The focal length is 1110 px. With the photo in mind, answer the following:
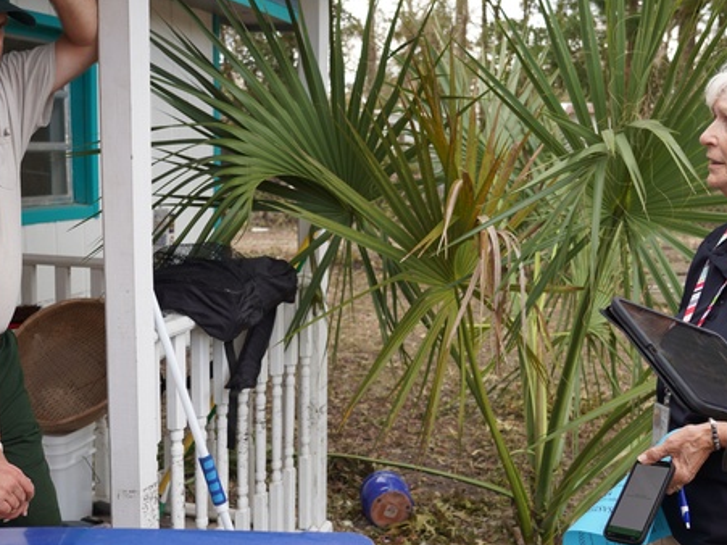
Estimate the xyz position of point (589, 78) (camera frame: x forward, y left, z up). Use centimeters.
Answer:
(378, -77, 66)

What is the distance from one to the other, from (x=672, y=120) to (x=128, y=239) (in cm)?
184

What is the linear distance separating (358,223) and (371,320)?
8099mm

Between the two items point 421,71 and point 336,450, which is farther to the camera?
point 336,450

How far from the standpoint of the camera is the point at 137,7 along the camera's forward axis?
3.11m

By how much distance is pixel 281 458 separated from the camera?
14.7ft

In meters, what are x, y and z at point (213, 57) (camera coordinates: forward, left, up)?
(10.63, 1.41, 2.03)

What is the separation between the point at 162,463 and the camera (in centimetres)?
472

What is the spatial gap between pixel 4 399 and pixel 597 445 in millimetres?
2879

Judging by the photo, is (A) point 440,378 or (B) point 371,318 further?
(B) point 371,318

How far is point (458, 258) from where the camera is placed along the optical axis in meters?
4.23

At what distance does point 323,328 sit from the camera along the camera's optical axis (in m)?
4.79

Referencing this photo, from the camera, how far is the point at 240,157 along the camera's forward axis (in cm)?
405

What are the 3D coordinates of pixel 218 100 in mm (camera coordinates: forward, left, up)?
(3969, 511, 604)

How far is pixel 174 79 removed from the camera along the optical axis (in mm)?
3898

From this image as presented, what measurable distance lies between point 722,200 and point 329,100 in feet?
5.19

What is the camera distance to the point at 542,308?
4.60 m

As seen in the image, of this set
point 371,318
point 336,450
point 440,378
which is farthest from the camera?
point 371,318

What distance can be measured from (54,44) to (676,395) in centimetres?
208

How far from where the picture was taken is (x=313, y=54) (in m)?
4.27

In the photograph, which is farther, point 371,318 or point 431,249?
point 371,318

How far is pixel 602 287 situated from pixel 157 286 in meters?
1.51

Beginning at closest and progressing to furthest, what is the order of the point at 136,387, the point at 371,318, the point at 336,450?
the point at 136,387, the point at 336,450, the point at 371,318
